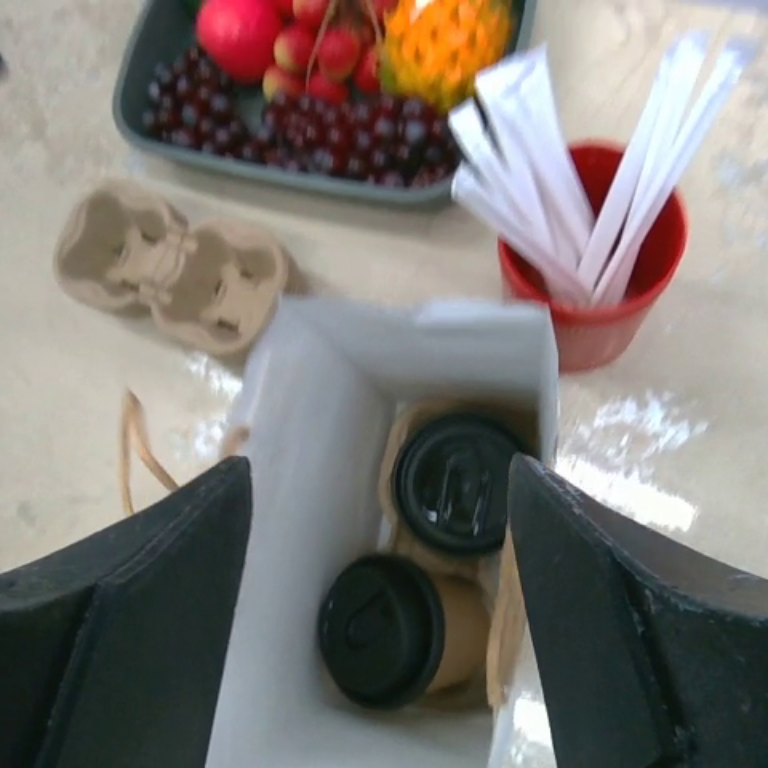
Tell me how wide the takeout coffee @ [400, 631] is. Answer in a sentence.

I'd put it at 10.9 centimetres.

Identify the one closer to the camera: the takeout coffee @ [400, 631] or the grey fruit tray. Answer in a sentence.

It's the takeout coffee.

